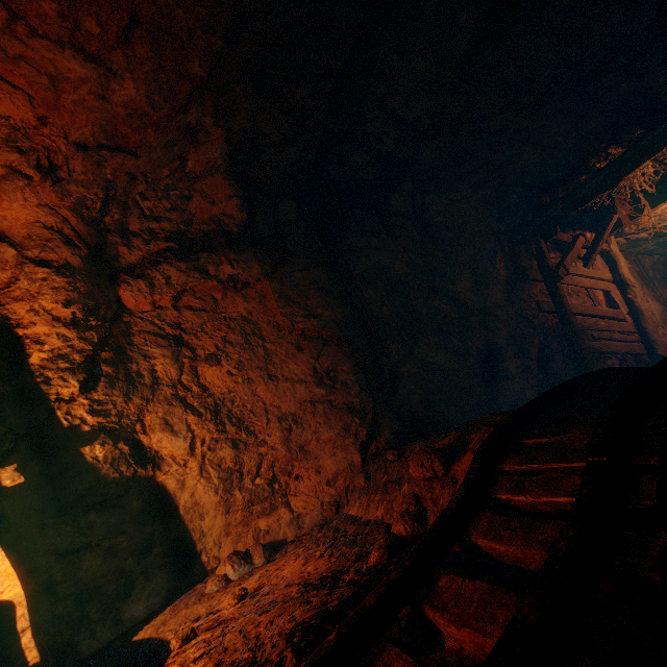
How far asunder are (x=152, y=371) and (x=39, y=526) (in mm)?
1645

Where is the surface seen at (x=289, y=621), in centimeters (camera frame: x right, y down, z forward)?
(-25, 163, 188)

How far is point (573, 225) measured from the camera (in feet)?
25.6

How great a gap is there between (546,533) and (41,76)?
4.60 m

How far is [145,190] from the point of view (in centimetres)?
404

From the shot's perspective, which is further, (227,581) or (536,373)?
(536,373)

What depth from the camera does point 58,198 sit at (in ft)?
10.9

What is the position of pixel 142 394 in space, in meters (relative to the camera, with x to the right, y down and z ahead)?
(-2.11, 0.67, 3.67)

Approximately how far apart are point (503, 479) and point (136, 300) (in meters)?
4.05

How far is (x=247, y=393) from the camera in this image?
4102mm

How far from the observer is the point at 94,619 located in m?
3.01

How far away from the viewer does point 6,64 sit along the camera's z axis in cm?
255

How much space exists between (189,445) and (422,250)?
4.86 meters

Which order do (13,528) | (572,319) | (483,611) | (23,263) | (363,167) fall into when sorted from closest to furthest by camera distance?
(483,611), (13,528), (23,263), (363,167), (572,319)

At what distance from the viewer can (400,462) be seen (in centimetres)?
318

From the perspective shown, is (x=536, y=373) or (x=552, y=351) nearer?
(x=536, y=373)

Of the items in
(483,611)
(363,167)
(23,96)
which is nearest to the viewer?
(483,611)

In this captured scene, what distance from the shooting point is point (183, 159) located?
4.09 m

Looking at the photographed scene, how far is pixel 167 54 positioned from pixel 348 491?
468 centimetres

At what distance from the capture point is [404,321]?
17.4ft

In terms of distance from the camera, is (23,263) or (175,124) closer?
(23,263)

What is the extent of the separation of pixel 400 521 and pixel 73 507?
3055 millimetres

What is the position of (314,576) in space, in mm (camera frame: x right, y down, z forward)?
(-143, 1809, 2479)
